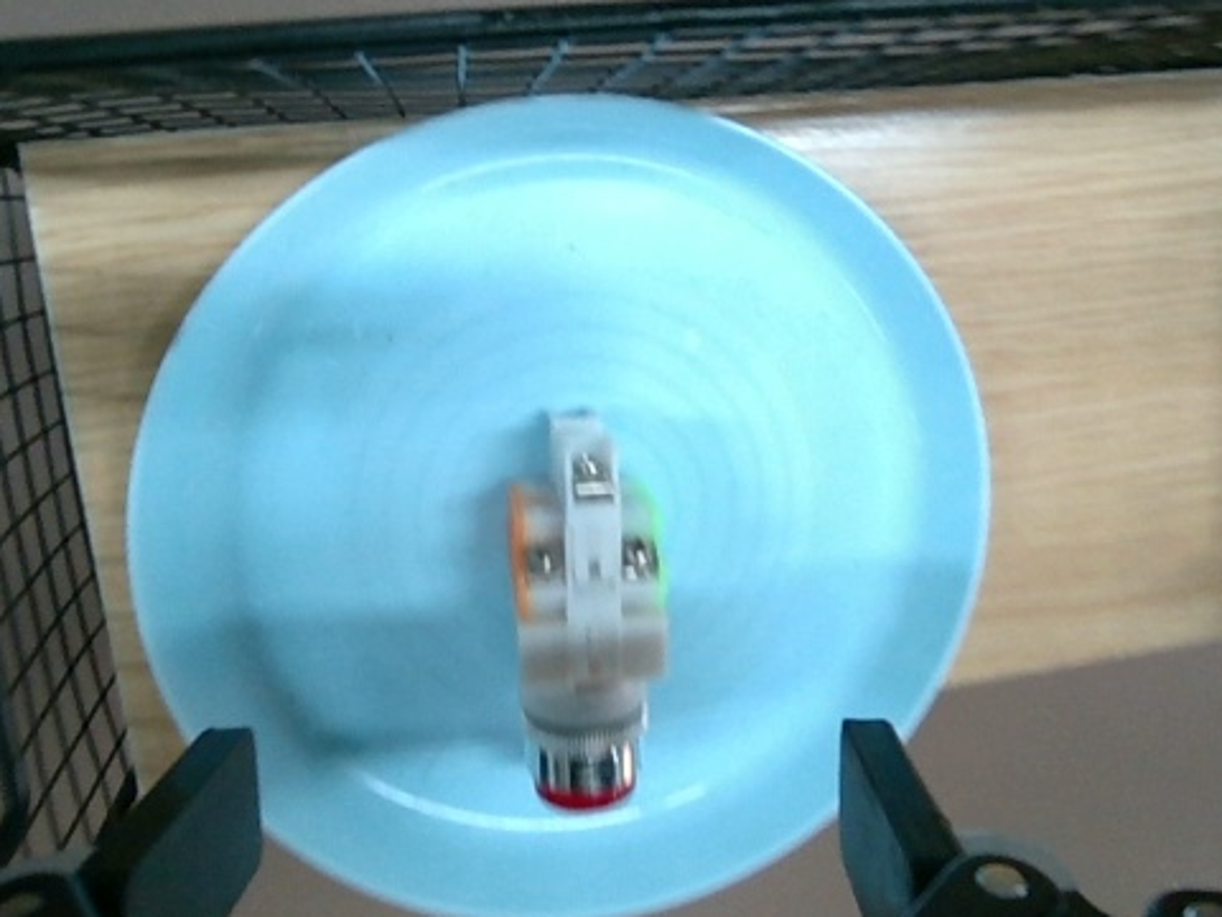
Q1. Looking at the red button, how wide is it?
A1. 0.030 metres

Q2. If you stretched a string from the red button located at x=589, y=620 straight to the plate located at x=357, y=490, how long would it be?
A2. 0.061 metres

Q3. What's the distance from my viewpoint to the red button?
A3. 0.196 metres

